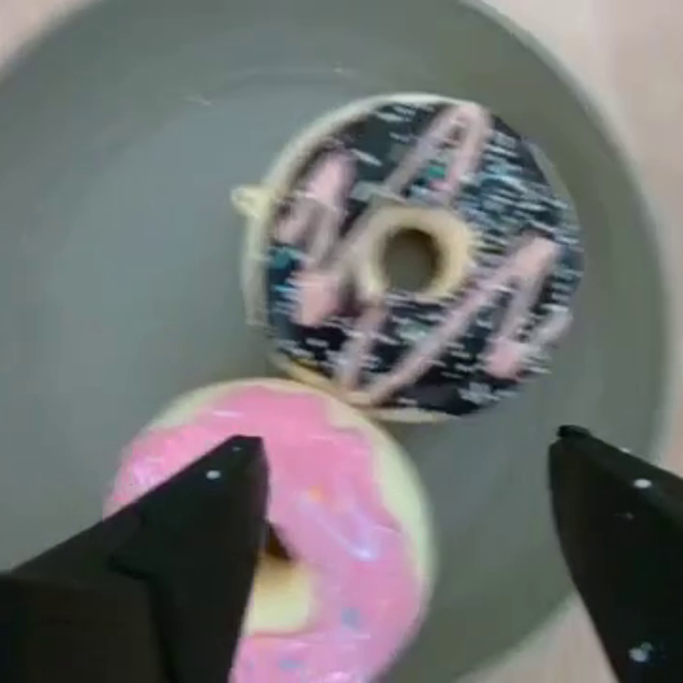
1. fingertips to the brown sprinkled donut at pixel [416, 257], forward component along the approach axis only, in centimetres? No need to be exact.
6
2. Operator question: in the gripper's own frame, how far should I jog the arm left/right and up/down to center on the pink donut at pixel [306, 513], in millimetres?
21 to the left, 32 down
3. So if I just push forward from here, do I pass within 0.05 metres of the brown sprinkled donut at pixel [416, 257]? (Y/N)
Y.
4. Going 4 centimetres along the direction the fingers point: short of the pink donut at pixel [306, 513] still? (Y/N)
N.
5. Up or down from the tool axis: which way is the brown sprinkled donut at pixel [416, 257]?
up
